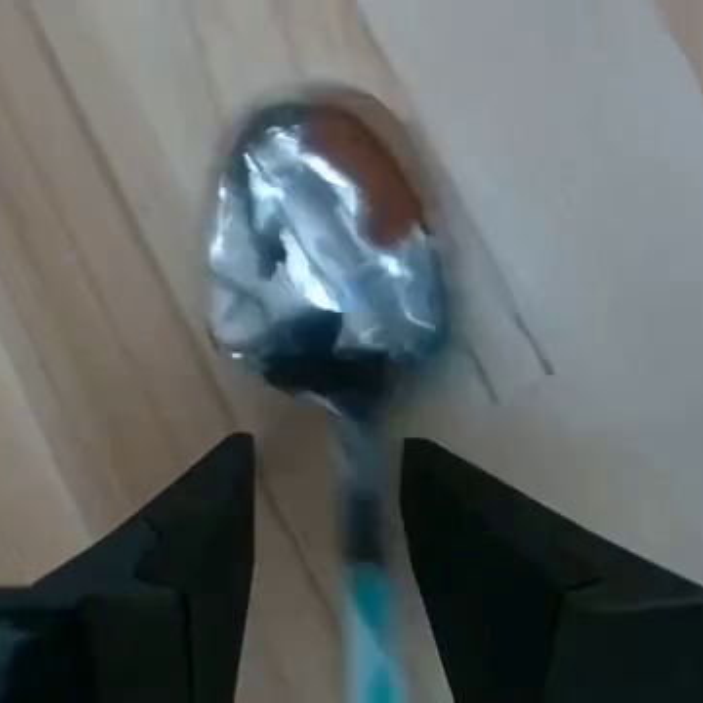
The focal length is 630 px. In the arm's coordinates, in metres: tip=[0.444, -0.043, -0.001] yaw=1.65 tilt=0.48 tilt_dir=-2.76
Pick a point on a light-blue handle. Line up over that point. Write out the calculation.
Light-blue handle: at (372, 635)
Where the gripper would land: (332, 463)
Error right in the image ≈ 0.007 m
Error up in the image ≈ -0.028 m
Image right, in the arm's axes = (cos(yaw), sin(yaw)) = (cos(1.65), sin(1.65)) = (-0.079, 0.997)
Image up, in the arm's axes = (-sin(yaw), cos(yaw)) = (-0.997, -0.079)
Move = error right * image right + error up * image up = 0.007 * (-0.079, 0.997) + (-0.028) * (-0.997, -0.079) = (0.027, 0.009) m
New position = tip + move = (0.444, -0.043) + (0.027, 0.009) = (0.471, -0.034) m
Distance to move = sqrt(0.027^2 + 0.009^2) = 0.028 m
Lined up before the move (within 0.02 m)? 0.028 >= 0.02, so no
